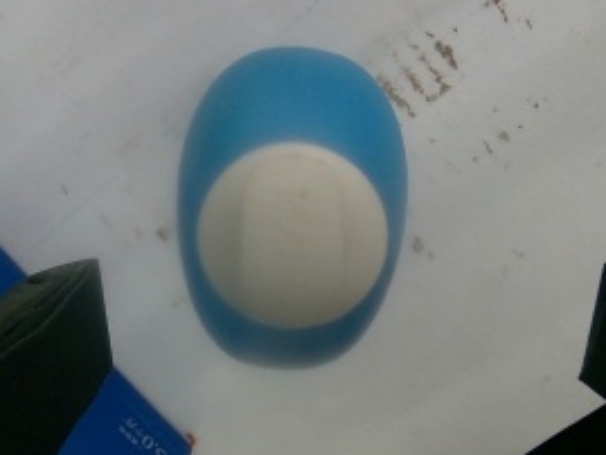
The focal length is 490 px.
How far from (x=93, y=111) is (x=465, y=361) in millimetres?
258

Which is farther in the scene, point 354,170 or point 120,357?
point 120,357

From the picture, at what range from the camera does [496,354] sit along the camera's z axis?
29.9 centimetres

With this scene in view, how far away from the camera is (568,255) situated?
28.5 cm

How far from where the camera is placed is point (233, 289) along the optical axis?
3.37 inches

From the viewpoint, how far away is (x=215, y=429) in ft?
1.00

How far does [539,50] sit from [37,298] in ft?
0.87

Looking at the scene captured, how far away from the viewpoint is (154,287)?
28.2 cm

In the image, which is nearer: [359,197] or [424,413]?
[359,197]

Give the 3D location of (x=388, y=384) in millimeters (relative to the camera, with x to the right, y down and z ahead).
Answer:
(53, 97, 301)

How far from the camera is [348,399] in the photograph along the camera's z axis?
0.30 meters

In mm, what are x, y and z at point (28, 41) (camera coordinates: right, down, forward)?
(-141, -95, 249)

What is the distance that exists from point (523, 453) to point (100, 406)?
26.5 centimetres

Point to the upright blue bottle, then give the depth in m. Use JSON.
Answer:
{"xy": [291, 206], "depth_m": 0.081}

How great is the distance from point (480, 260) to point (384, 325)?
68 mm

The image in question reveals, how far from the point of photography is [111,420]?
25.9 centimetres

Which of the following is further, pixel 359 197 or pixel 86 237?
pixel 86 237

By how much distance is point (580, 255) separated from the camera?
285 mm
